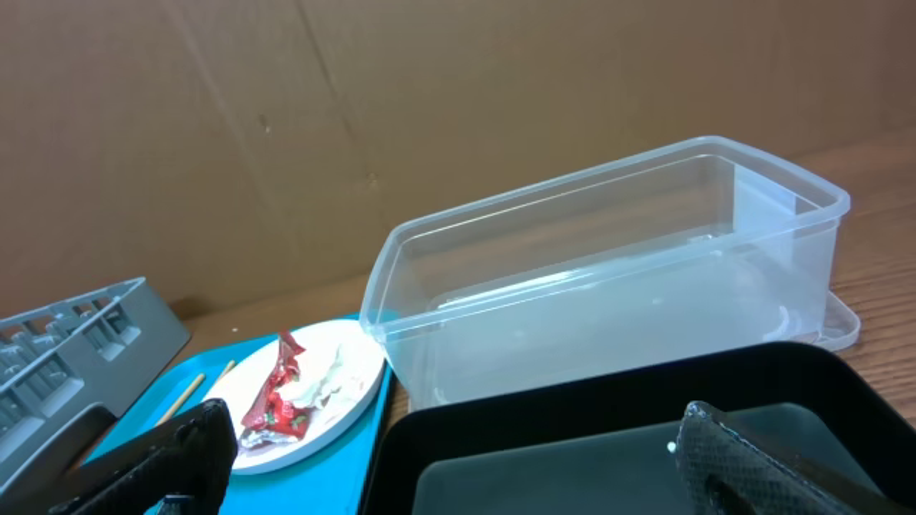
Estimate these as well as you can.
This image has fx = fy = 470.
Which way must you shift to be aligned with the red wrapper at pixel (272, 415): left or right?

left

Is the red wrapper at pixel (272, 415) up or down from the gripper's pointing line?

down

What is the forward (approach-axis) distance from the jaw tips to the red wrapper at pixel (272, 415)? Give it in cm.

22.8

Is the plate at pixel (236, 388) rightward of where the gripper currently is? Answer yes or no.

no

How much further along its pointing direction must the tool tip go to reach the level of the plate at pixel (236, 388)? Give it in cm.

29.2

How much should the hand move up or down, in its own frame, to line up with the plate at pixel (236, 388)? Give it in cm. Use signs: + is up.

-24.1

